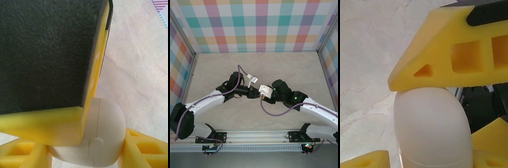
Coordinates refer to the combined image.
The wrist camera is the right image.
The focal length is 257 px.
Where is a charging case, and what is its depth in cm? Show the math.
Location: (432, 157)
Opposite edges: (400, 161), (471, 150)
Size in pixels = √((471 − 400)² + (161 − 150)²) = 72 px
Actual size ≈ 2.0 cm
Distance from the camera = focal length × actual size ÷ size in pixels = 257 × 2.0 ÷ 72 = 7.1 cm
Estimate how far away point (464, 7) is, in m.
0.076
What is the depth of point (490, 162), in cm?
7.7
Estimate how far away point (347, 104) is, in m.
0.300
